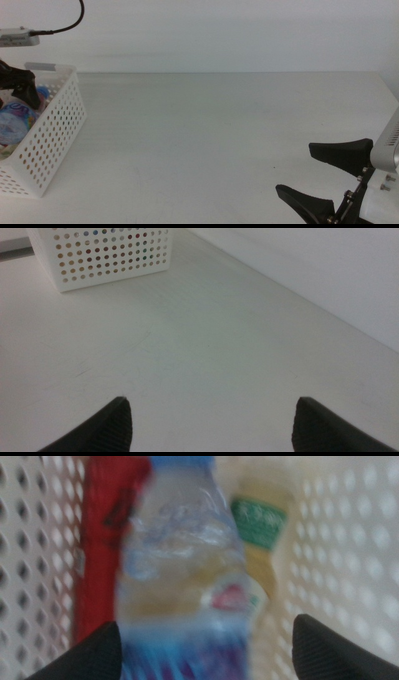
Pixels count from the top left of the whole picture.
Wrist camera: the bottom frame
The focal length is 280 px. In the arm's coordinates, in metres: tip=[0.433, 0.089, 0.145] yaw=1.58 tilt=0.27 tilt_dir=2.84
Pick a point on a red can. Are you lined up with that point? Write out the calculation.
Red can: at (103, 549)
Where the gripper would land: (196, 599)
Offset right in the picture: about -0.069 m
Offset up in the picture: about 0.037 m
Picture right, in the arm's axes = (cos(yaw), sin(yaw)) = (cos(1.58), sin(1.58)) = (-0.009, 1.000)
Picture up, in the arm's axes = (-sin(yaw), cos(yaw)) = (-1.000, -0.009)
Move = offset right * picture right + offset up * picture up = -0.069 * (-0.009, 1.000) + 0.037 * (-1.000, -0.009) = (-0.036, -0.069) m
Target = tip + move = (0.433, 0.089) + (-0.036, -0.069) = (0.397, 0.020) m
Length of the move = sqrt((-0.036)^2 + (-0.069)^2) = 0.078 m
Lined up (within 0.02 m)? 0.078 >= 0.02, so no
